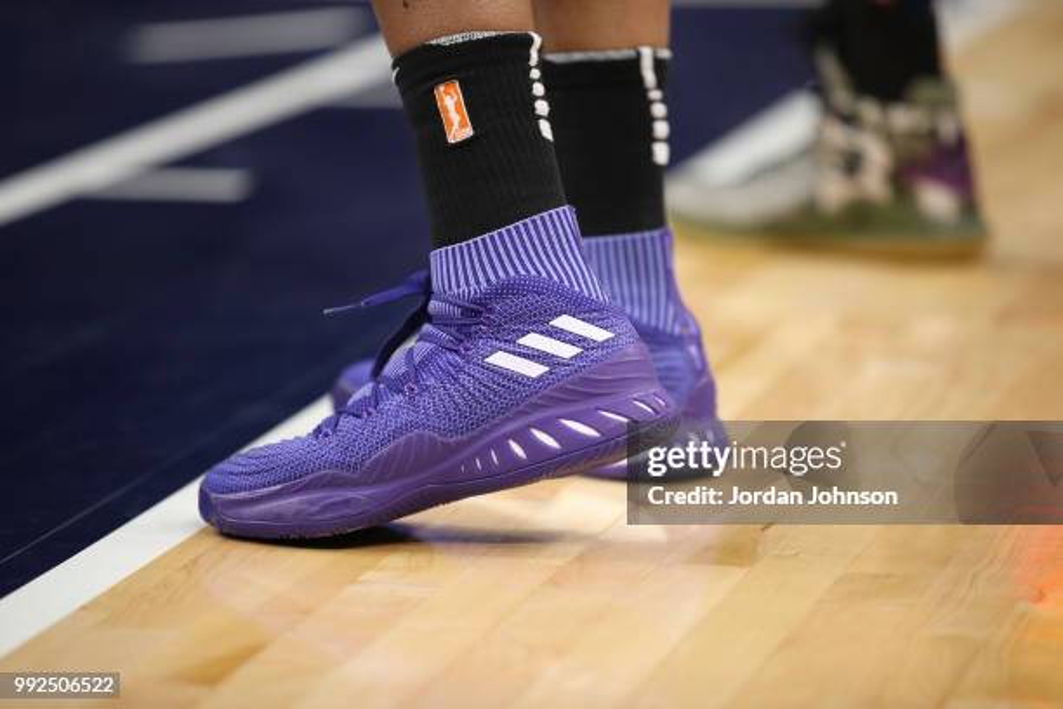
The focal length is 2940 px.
Prompt: Determine the distance from the shoe laces at 415,322 to the purple basketball sneaker at 464,397. Measure in m.
Response: 0.09

Prompt: How far off is the point at 407,9 from whoever took this picture? Measure in m.
Response: 1.80

Prompt: Can you tell how far the purple basketball sneaker at 464,397 is from the camera? Measure in m.
Response: 1.82

Prompt: The shoe laces at 415,322 further away than the point at 864,268?
Response: nope

Prompt: I want to know how far the black sock at 481,132 is from the camera. Measure in m.
Response: 1.81

Prompt: need distance the purple shoe sole at 464,461 to the black sock at 481,132
Measure in m.
Response: 0.20

